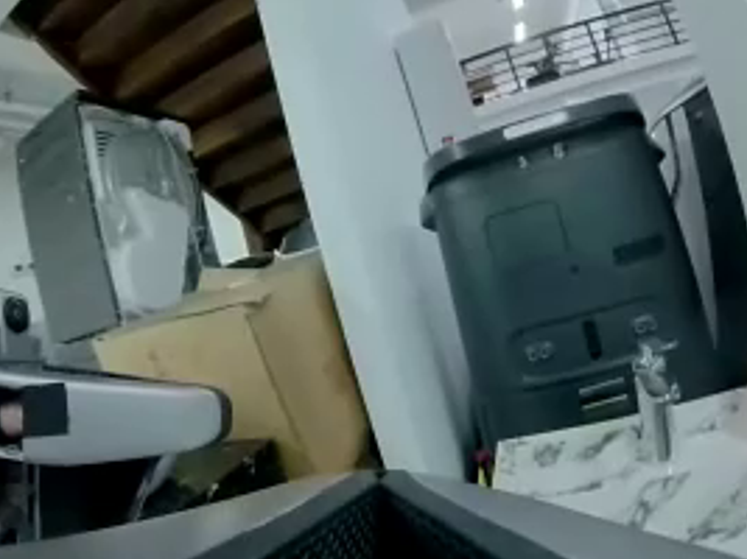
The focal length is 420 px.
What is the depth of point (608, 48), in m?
4.901
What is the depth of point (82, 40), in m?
1.742
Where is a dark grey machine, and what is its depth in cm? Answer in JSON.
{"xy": [552, 213], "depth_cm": 86.3}
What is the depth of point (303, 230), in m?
1.721
